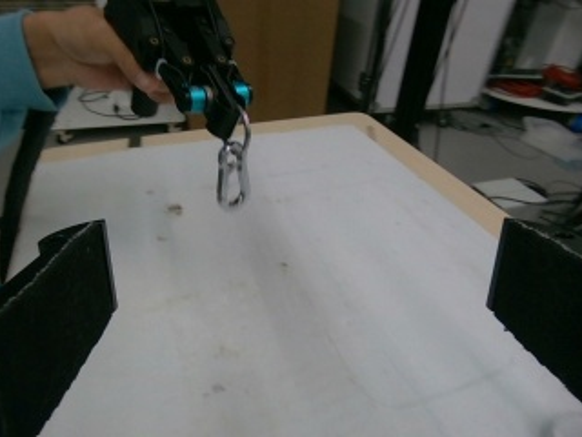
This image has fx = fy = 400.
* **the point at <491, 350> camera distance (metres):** 0.340
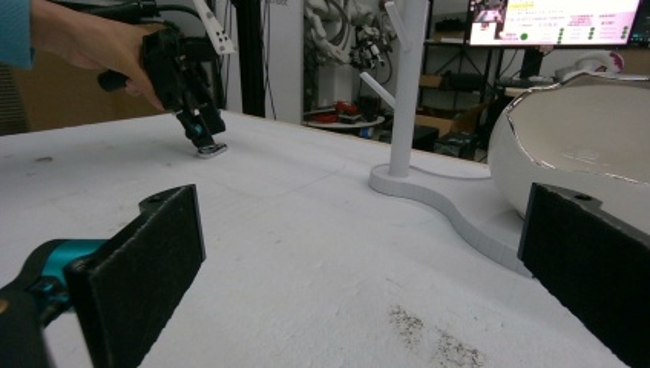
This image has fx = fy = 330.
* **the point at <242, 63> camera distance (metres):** 1.450
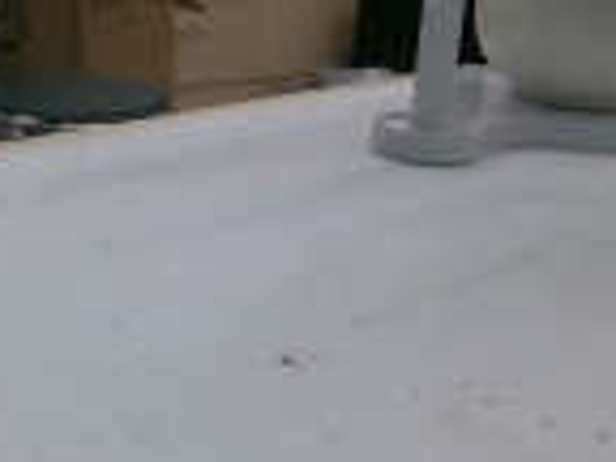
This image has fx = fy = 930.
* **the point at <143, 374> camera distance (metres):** 0.268
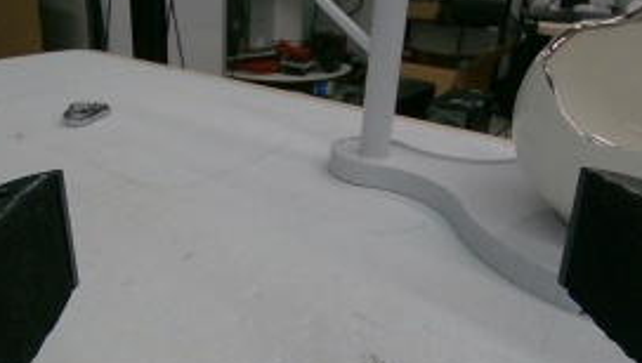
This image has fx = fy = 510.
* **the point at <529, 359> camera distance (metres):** 0.199
